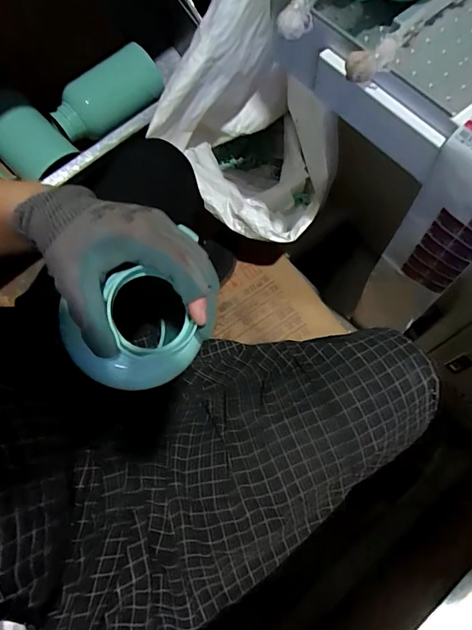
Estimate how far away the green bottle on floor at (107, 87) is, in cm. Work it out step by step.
Edge pixels: (60, 127), (156, 64)
Actual size ≈ 25.5 cm
Size in pixels = √((156 − 60)² + (127 − 64)²) = 115 px
Focal length ≈ 430 px
Depth = focal length × actual size ÷ size in pixels = 430 × 25.5 ÷ 115 = 95.3 cm
